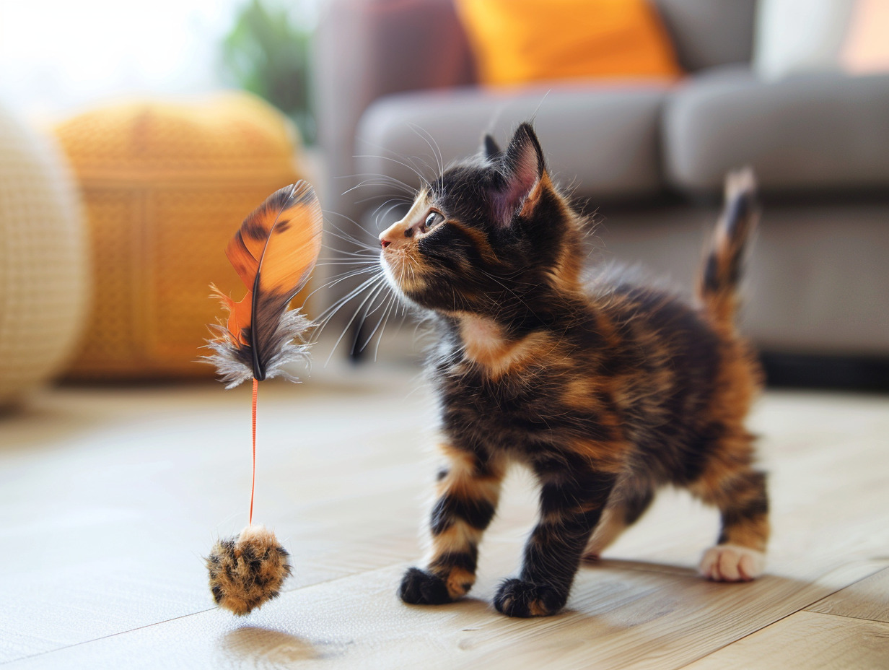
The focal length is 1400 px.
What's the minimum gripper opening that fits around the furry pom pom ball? 41 mm.
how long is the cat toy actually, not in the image 197 mm.
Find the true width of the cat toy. 44 mm.
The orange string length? 66 mm.
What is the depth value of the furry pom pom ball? 630 mm.
